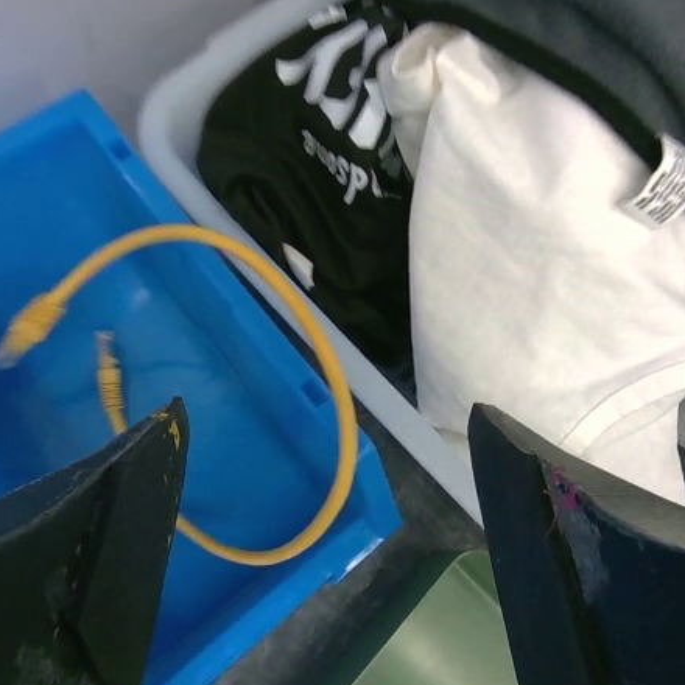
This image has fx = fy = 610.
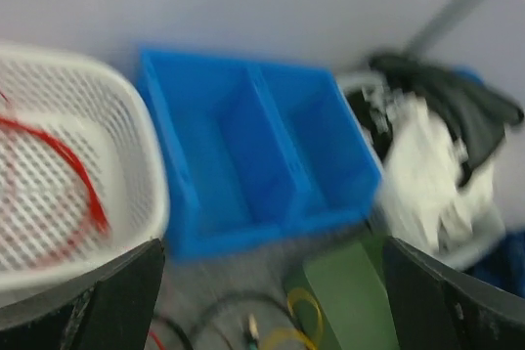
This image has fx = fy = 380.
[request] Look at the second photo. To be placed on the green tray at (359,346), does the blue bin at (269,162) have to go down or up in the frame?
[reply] down
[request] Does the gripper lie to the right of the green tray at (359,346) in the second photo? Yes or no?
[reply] No
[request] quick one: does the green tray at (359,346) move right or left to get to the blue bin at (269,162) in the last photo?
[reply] left
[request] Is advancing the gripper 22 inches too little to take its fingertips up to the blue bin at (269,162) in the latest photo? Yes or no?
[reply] No
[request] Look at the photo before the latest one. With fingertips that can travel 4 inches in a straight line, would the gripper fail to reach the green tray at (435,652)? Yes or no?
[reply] Yes
